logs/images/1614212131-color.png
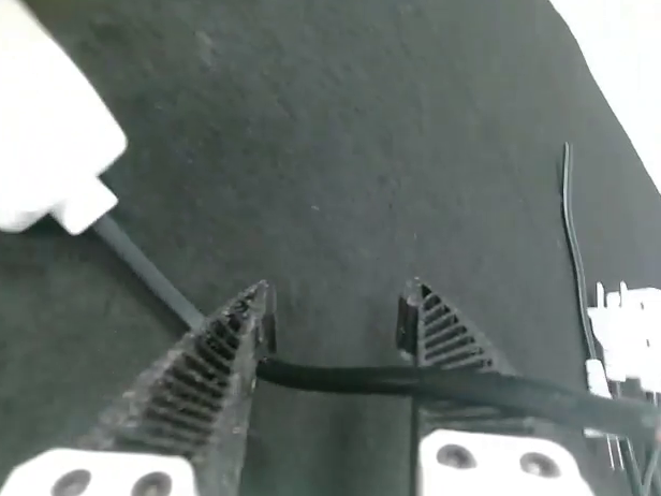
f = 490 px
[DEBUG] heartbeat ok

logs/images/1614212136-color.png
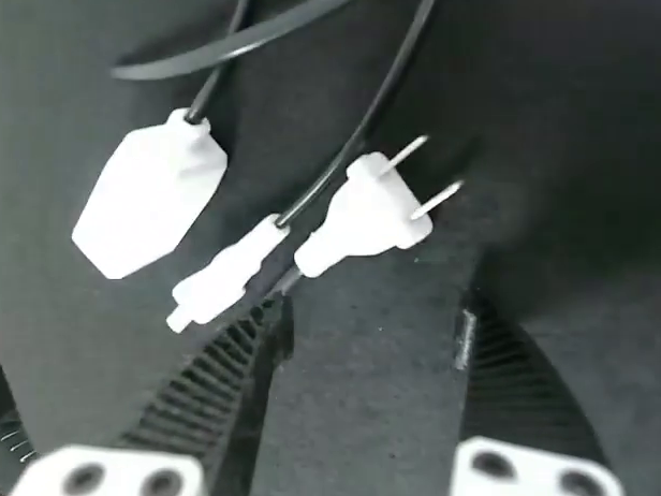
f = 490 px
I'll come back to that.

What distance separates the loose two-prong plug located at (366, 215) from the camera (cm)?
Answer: approximately 11.5cm
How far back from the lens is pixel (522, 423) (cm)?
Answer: approximately 8.7cm
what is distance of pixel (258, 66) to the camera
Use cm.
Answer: approximately 12.1cm
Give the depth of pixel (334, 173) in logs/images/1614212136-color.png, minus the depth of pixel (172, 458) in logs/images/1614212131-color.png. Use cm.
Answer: 4.6cm
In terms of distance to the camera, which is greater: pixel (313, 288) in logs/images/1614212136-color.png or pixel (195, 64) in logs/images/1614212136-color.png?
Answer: pixel (313, 288) in logs/images/1614212136-color.png
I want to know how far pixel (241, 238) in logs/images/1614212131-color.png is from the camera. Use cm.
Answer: approximately 14.0cm
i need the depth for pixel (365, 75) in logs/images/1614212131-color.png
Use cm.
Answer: approximately 19.0cm
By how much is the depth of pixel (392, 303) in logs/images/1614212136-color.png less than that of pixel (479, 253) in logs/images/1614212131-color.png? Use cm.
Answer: 9.2cm
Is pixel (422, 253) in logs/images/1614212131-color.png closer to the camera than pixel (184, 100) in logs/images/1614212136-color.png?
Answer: no
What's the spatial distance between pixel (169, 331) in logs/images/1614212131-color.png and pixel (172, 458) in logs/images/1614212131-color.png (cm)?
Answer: approximately 5.0cm
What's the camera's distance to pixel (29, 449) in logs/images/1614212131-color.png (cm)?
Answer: approximately 9.8cm
